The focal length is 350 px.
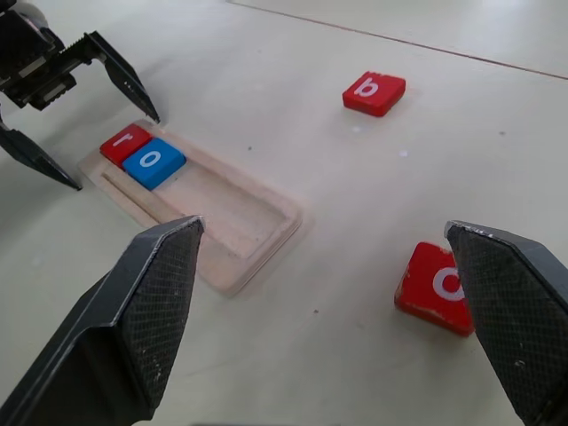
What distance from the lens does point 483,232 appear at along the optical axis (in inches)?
3.42

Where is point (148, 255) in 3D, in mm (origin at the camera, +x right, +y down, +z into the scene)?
(-27, 9, 71)

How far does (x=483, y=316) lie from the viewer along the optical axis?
0.271 ft

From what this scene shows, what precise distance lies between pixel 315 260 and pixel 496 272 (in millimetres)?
94

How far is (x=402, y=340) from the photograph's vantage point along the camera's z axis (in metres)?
0.133

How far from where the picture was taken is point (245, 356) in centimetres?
14.5

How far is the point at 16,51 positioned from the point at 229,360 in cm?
22.6

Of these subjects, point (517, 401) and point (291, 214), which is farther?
point (291, 214)

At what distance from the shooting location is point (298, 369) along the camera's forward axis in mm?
137

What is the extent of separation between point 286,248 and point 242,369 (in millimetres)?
59

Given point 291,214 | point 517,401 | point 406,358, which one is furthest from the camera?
point 291,214

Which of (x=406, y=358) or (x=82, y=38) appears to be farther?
(x=82, y=38)

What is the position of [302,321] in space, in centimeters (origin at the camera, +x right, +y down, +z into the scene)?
(1.0, 4.6, 14.9)

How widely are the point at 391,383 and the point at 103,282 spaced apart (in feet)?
0.351

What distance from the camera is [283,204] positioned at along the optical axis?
190 millimetres

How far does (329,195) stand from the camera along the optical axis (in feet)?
0.617

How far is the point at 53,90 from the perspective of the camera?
0.256m

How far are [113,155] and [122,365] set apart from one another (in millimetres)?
213

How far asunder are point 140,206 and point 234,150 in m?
0.068

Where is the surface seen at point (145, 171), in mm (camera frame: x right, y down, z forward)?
(-87, -26, 227)

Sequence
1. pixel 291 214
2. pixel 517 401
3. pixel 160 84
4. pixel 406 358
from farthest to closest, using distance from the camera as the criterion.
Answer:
pixel 160 84
pixel 291 214
pixel 406 358
pixel 517 401

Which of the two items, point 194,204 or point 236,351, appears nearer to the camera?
point 236,351

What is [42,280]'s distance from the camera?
19.6 cm
